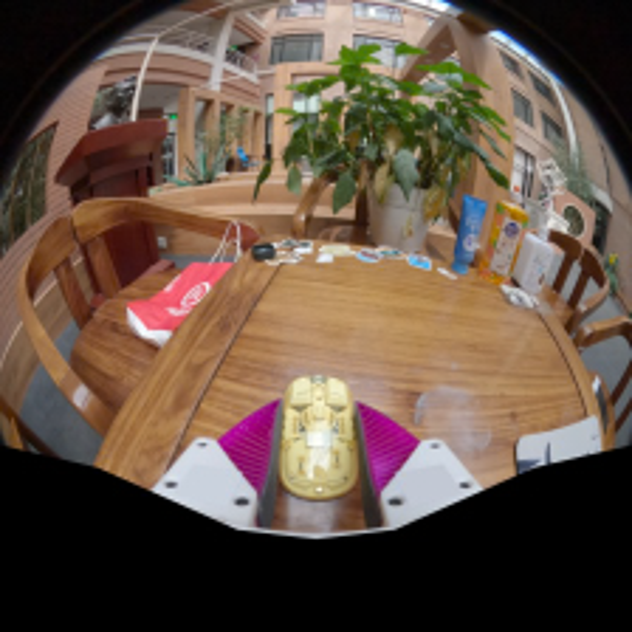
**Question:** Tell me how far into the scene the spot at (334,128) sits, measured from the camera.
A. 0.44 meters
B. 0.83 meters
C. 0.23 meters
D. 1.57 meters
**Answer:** B. 0.83 meters

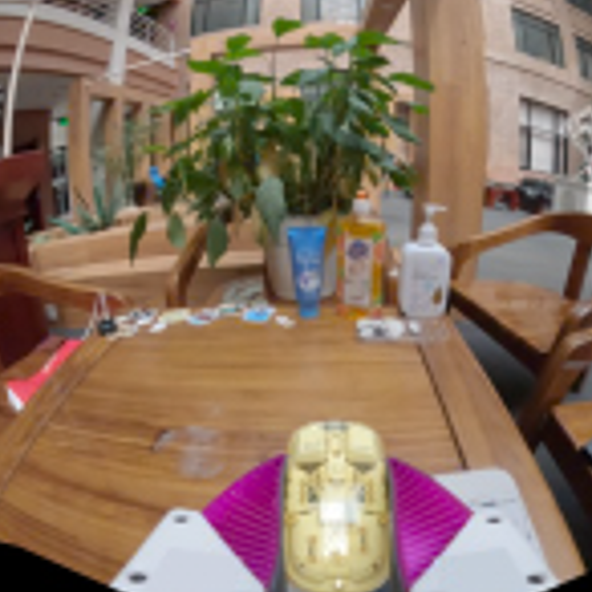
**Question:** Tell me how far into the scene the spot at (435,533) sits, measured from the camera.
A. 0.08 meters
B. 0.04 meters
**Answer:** A. 0.08 meters

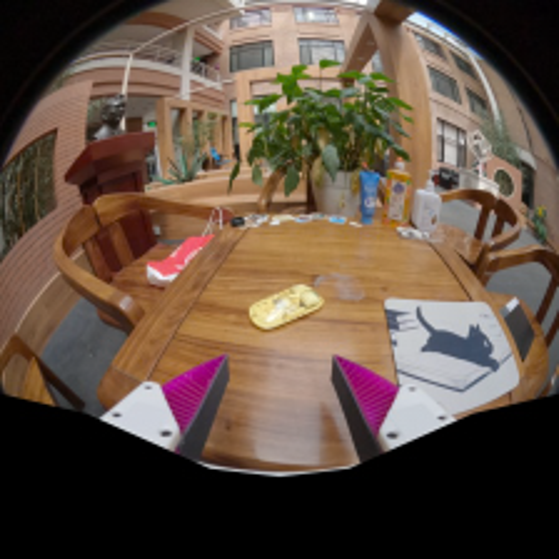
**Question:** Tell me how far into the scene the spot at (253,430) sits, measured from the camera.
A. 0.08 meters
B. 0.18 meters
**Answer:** B. 0.18 meters

